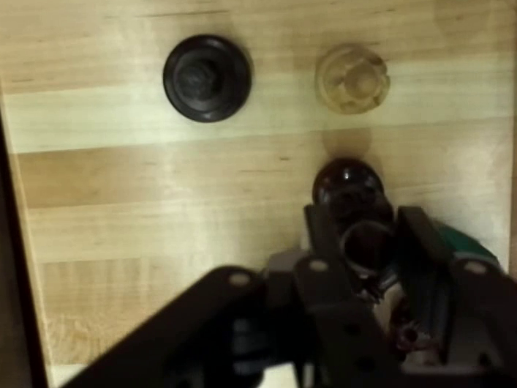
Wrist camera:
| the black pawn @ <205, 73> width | 0.035m |
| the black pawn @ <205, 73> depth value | 0.214m |
